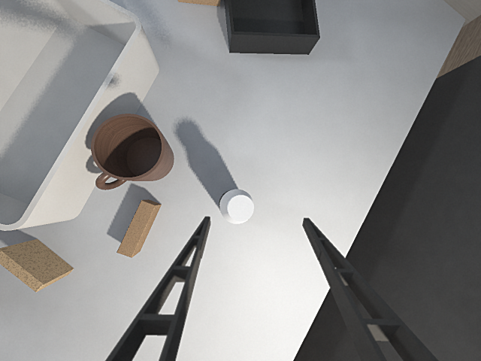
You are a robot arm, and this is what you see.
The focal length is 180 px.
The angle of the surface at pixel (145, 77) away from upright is 0 deg.
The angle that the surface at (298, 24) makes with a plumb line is 90 deg.
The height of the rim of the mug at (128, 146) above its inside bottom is 7.1 centimetres.
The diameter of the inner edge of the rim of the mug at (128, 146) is 7.7 centimetres.
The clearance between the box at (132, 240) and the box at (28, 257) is 7.7 centimetres.
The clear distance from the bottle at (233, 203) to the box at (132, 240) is 9.3 centimetres.
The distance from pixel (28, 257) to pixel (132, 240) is 12.6 centimetres.
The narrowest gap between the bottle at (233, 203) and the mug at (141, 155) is 9.0 centimetres.
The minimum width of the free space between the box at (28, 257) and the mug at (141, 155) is 12.6 centimetres.
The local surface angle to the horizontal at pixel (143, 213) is 0 deg.
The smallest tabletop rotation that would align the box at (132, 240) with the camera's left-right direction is 68 deg.
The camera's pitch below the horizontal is 80 deg.
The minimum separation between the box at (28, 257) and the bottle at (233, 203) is 23.3 centimetres.
